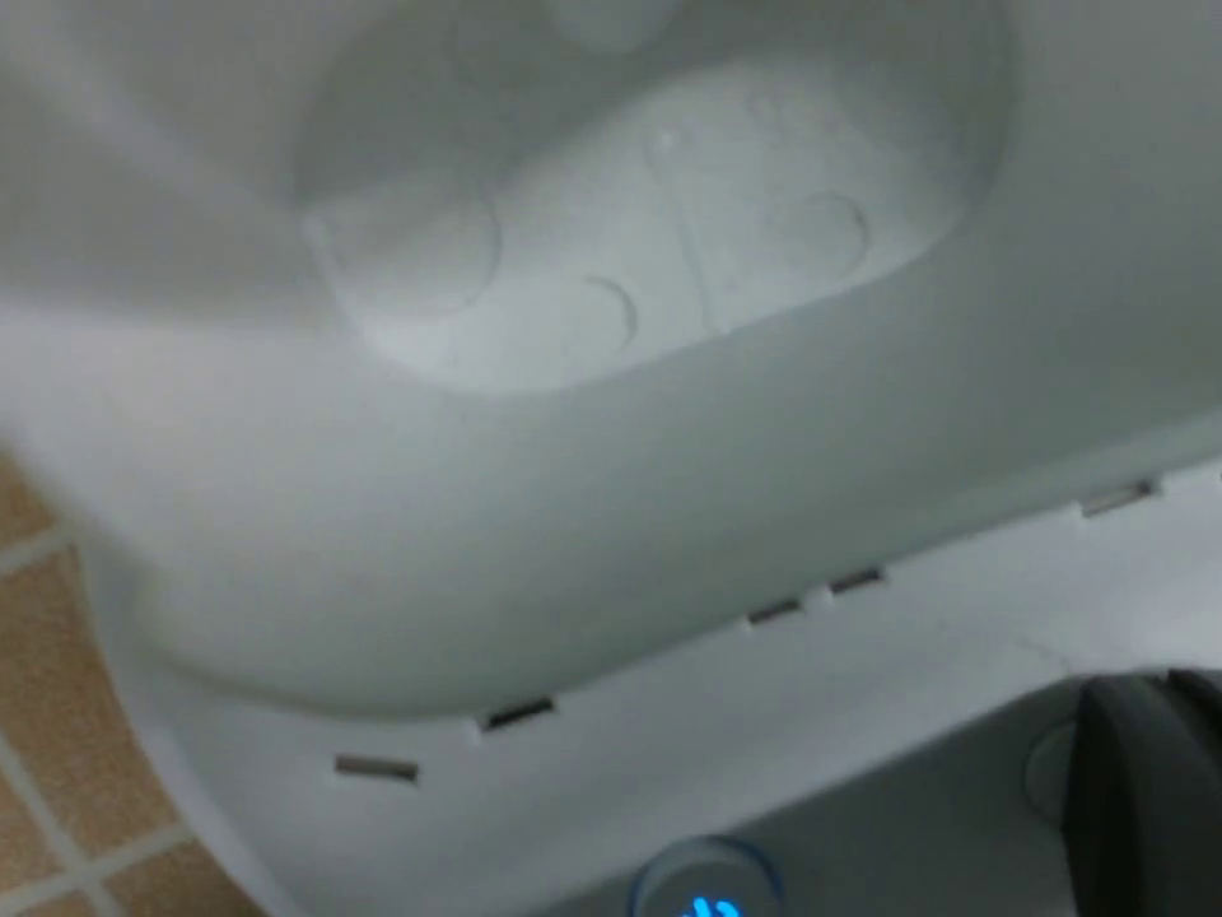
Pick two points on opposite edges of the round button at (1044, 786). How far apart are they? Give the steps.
True size: about 1.0 cm
Edge pixels: (1040, 820), (1052, 727)
Size in pixels = sqrt((1052 - 1040)^2 + (820 - 727)^2) = 94 px
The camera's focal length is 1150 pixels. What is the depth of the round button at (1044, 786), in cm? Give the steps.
Depth = focal length * true size / size in pixels = 1150 * 1.0 / 94 = 12.2 cm
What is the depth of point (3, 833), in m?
0.14
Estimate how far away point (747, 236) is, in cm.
10.4
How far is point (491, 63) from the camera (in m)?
0.10
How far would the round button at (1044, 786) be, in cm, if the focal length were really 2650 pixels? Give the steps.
Depth = focal length * true size / size in pixels = 2650 * 1.0 / 94 = 28.2 cm
